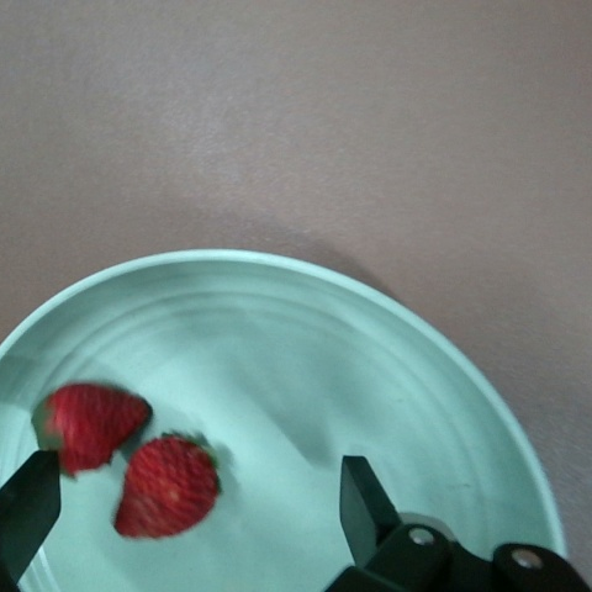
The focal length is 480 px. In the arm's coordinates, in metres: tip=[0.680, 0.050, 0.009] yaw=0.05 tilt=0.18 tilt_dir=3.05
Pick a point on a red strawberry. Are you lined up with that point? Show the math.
Red strawberry: pixel (170, 487)
Where the gripper would land: (200, 482)
Offset right in the image ≈ -0.006 m
Offset up in the image ≈ 0.005 m
Image right, in the arm's axes = (cos(yaw), sin(yaw)) = (cos(0.05), sin(0.05)) = (0.999, 0.050)
Image up, in the arm's axes = (-sin(yaw), cos(yaw)) = (-0.050, 0.999)
Move = offset right × image right + offset up × image up = -0.006 × (0.999, 0.050) + 0.005 × (-0.050, 0.999) = (-0.006, 0.005) m
Target = tip + move = (0.680, 0.050) + (-0.006, 0.005) = (0.674, 0.055) m
Distance to move = √((-0.006)² + 0.005²) = 0.008 m
Lined up (within 0.02 m)? 0.008 < 0.02, so yes
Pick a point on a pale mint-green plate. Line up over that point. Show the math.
Pale mint-green plate: pixel (269, 354)
Where the gripper would land: (200, 482)
Offset right in the image ≈ 0.023 m
Offset up in the image ≈ 0.044 m
Image right, in the arm's axes = (cos(yaw), sin(yaw)) = (cos(0.05), sin(0.05)) = (0.999, 0.050)
Image up, in the arm's axes = (-sin(yaw), cos(yaw)) = (-0.050, 0.999)
Move = offset right × image right + offset up × image up = 0.023 × (0.999, 0.050) + 0.044 × (-0.050, 0.999) = (0.021, 0.045) m
Target = tip + move = (0.680, 0.050) + (0.021, 0.045) = (0.701, 0.095) m
Distance to move = √(0.021² + 0.045²) = 0.050 m
Lined up before the move (within 0.02 m)? 0.050 ≥ 0.02, so no
